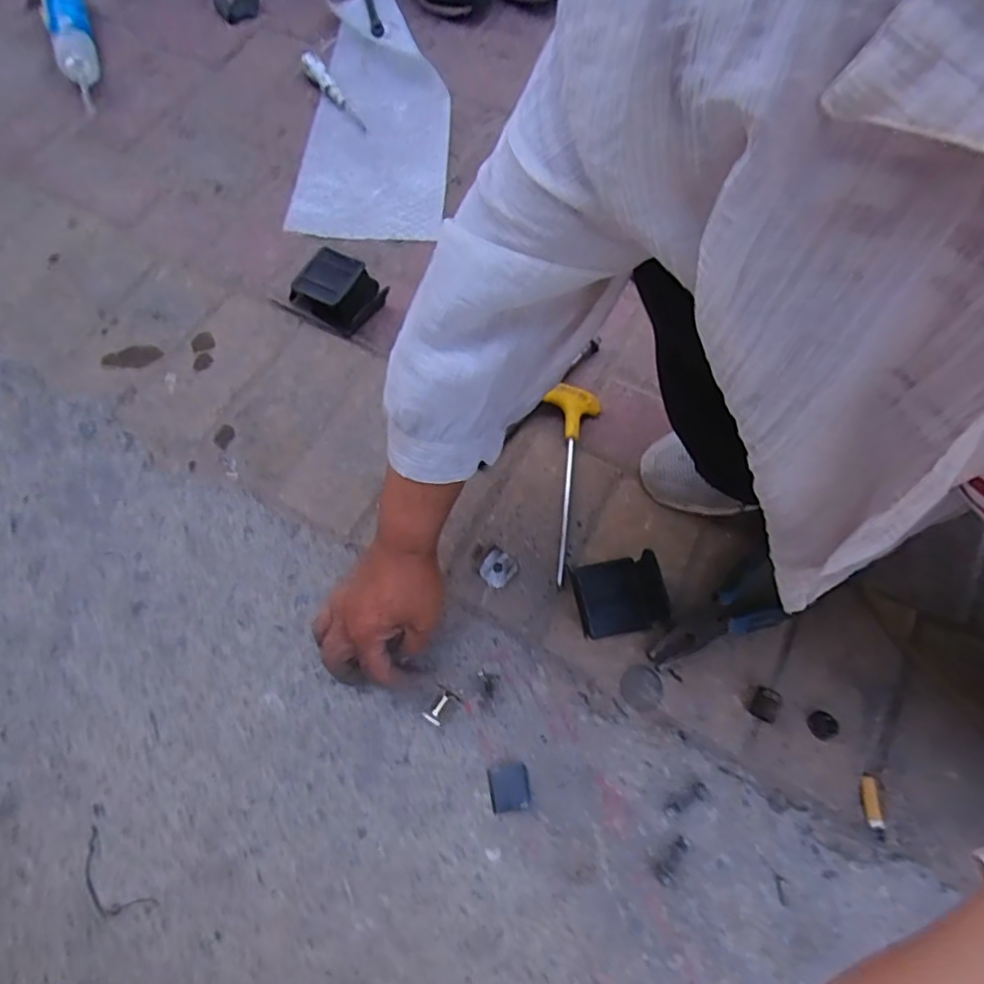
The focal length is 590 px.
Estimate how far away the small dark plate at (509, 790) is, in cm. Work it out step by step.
Edges: (505, 761), (513, 812)
Actual size ~ 4.3 cm
Apparent size = sqrt((513 - 505)**2 + (812 - 761)**2) = 52 px
Depth = focal length * actual size / apparent size = 590 * 4.3 / 52 = 48.8 cm
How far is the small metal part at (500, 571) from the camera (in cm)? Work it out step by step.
Edges: (509, 554), (486, 584)
Actual size ~ 3.7 cm
Apparent size = sqrt((509 - 486)**2 + (584 - 554)**2) = 38 px
Depth = focal length * actual size / apparent size = 590 * 3.7 / 38 = 57.4 cm
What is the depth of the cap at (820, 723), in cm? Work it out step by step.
Edges: (810, 712), (834, 737)
Actual size ~ 3.1 cm
Apparent size = sqrt((834 - 810)**2 + (737 - 712)**2) = 35 px
Depth = focal length * actual size / apparent size = 590 * 3.1 / 35 = 52.3 cm
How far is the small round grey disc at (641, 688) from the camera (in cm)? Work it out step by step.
Edges: (641, 663), (641, 712)
Actual size ~ 4.4 cm
Apparent size = 712 - 663 = 49 px
Depth = focal length * actual size / apparent size = 590 * 4.4 / 49 = 53.0 cm
